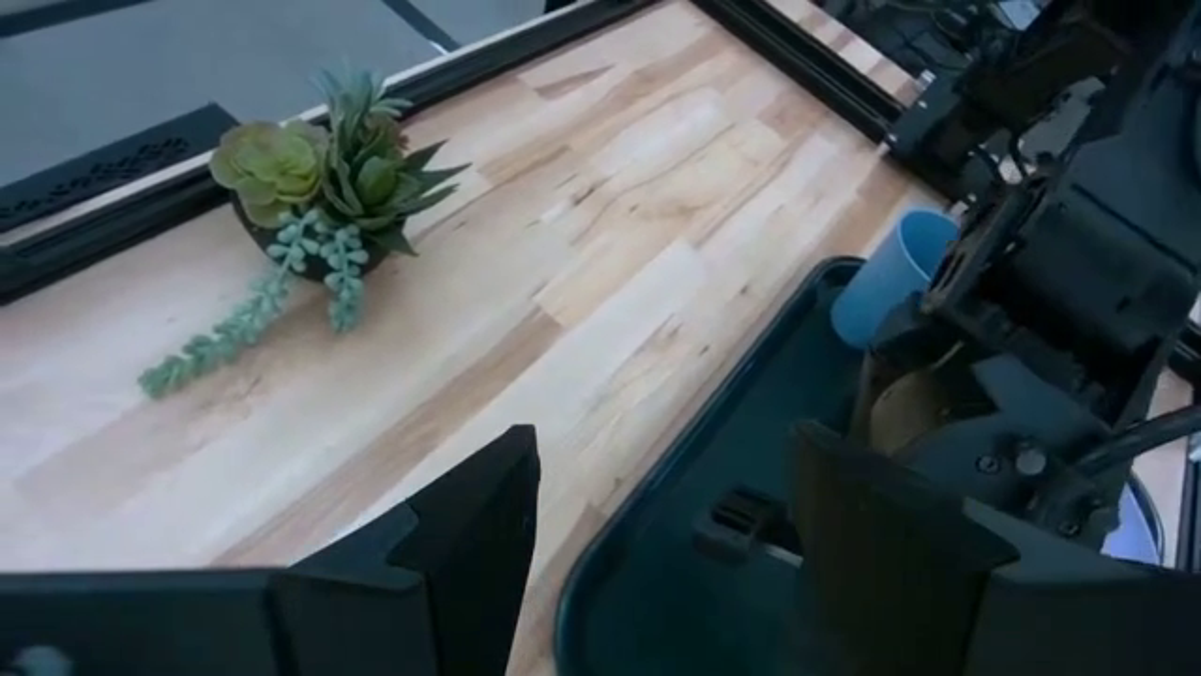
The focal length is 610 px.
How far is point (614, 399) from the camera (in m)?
0.430
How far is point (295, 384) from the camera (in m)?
0.368
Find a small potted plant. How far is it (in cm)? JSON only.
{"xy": [331, 186], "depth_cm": 34.4}
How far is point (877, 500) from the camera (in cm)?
7.6
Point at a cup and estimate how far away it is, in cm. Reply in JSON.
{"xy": [897, 271], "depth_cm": 44.7}
